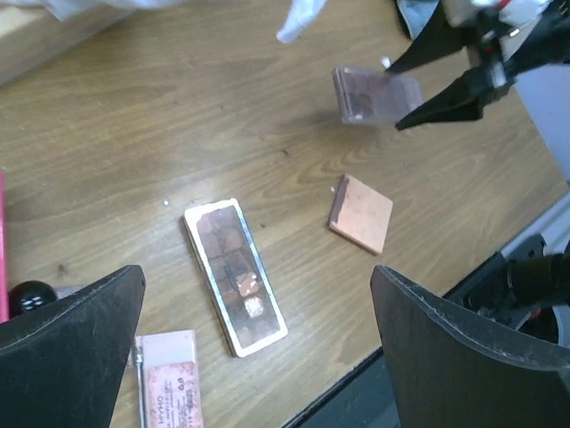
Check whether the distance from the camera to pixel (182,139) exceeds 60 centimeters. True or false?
false

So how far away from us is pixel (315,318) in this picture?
About 38 centimeters.

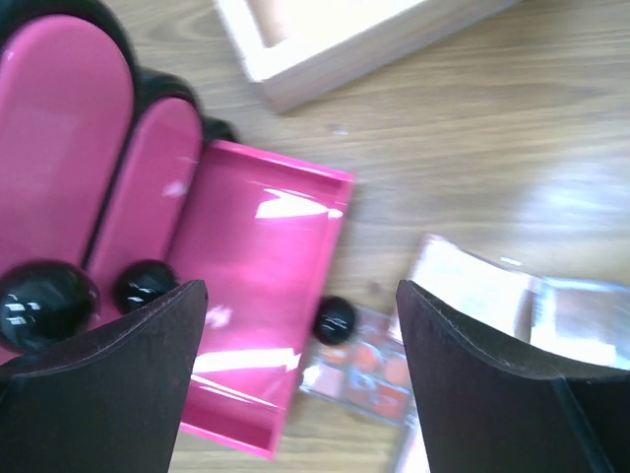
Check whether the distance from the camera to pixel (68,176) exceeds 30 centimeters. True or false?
false

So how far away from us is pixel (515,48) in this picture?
About 25 centimeters.

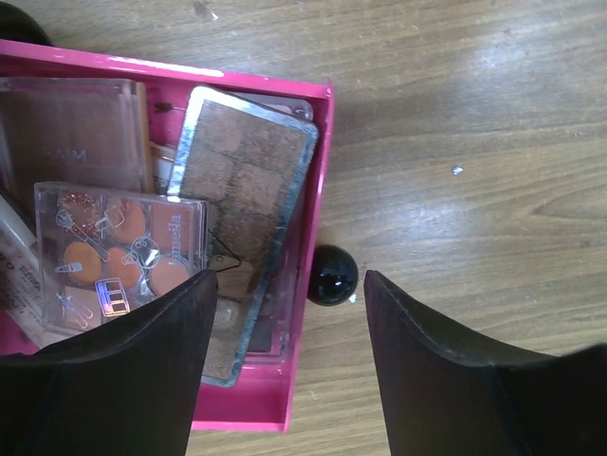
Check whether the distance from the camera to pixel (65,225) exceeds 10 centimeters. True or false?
true

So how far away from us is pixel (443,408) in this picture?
About 7 centimeters.

